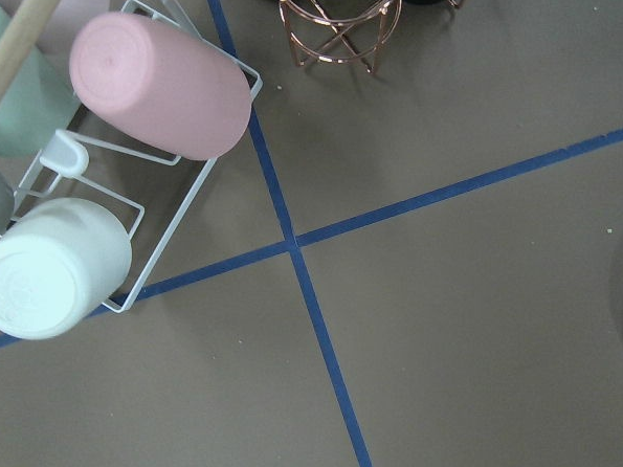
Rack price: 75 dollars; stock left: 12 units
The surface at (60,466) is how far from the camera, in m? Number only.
0.402

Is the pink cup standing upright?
No, the pink cup is lying tilted on the white wire rack.

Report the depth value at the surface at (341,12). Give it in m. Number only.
0.401

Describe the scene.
A white wire rack holding pink, white and pale green cups sits at the left of a grey surface. Blue lines cross on the surface, and a copper-coloured wire stand is at the top. Most of the rest of the surface is empty.

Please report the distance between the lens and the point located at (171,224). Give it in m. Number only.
0.401

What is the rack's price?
75 dollars

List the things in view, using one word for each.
Cups, rack, stand, table, lines

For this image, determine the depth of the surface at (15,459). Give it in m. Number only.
0.404

